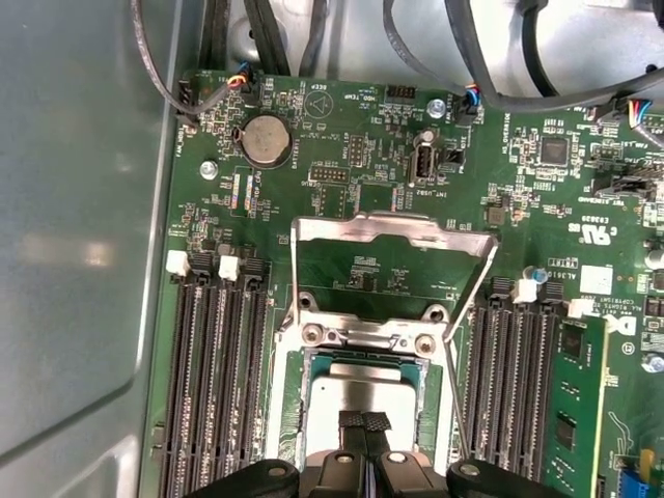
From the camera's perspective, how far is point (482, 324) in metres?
0.17

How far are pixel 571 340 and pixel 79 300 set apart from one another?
0.17 metres

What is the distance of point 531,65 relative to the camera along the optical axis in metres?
0.18

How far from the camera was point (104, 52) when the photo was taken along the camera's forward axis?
126mm

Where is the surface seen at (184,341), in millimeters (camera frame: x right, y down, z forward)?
(-62, 36, 170)

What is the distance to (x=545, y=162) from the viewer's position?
0.17 meters

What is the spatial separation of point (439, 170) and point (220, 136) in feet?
0.31

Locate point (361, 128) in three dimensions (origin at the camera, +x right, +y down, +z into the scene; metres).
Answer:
(0.013, -0.054, 0.175)

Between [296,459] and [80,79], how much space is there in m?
0.16

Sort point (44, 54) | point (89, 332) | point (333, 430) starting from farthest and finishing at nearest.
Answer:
point (333, 430)
point (89, 332)
point (44, 54)

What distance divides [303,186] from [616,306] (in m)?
0.14

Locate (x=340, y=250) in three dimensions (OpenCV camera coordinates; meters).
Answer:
(0.004, -0.002, 0.174)

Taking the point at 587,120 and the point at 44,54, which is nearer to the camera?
the point at 44,54

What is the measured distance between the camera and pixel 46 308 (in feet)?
0.37

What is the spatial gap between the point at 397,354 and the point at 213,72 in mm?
144

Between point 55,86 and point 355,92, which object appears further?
point 355,92

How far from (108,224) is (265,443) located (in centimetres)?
10.7

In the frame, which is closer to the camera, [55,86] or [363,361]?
[55,86]

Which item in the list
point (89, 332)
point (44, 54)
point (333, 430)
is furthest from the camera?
point (333, 430)

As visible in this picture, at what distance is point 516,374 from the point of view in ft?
0.55

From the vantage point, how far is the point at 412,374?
0.545ft

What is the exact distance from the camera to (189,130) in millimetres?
177

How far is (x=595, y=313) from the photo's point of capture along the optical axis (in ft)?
0.56
